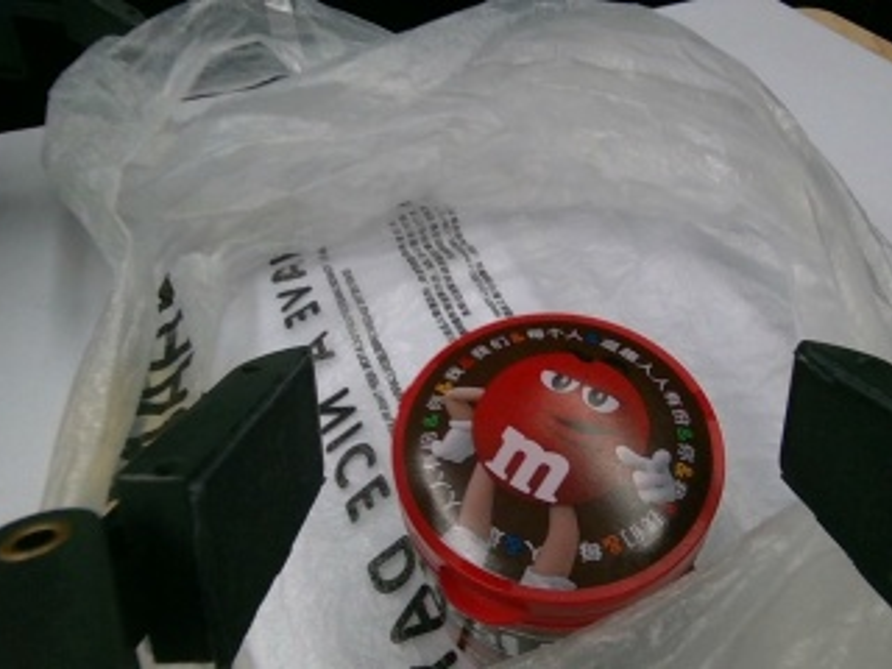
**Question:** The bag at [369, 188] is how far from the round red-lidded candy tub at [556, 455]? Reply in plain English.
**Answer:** I'd say 6.7 inches.

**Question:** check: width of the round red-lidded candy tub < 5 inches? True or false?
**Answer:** True

